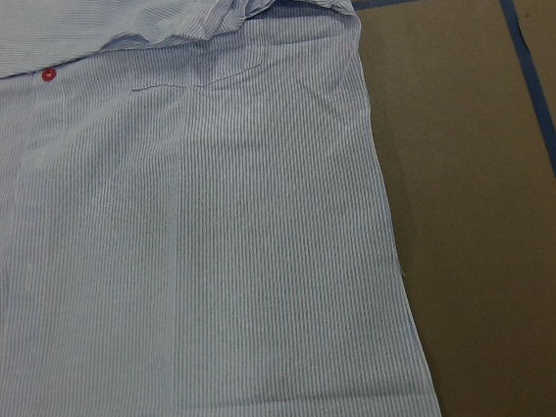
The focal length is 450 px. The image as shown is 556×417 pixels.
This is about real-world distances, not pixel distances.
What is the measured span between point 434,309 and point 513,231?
0.247ft

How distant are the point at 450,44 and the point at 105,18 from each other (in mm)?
301

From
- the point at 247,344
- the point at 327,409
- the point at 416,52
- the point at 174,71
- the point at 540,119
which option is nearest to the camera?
the point at 327,409

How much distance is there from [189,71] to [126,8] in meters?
0.099

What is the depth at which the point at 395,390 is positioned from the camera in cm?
27.6

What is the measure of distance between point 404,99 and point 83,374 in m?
0.300

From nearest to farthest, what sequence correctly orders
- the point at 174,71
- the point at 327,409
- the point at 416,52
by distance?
the point at 327,409
the point at 416,52
the point at 174,71

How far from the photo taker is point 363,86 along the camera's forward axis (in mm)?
347

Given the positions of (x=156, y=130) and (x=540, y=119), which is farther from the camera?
(x=156, y=130)

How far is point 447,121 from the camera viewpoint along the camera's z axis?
333 millimetres

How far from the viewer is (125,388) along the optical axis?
297 mm

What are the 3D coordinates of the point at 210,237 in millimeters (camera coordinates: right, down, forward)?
(-49, 21, 327)

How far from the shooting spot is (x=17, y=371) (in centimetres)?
30.9

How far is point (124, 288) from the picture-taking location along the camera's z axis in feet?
1.049

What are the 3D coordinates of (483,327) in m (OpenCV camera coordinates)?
(0.128, 0.074, 0.282)

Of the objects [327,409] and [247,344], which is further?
[247,344]

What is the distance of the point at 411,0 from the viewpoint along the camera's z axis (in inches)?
14.73

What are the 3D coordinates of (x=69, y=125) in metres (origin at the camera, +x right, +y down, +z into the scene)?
(-0.173, -0.069, 0.377)

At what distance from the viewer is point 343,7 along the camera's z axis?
0.369 meters

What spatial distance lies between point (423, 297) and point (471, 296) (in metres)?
0.030

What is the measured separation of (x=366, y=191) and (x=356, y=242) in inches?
1.49

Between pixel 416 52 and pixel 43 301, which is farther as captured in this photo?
pixel 416 52

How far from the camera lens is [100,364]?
11.97 inches
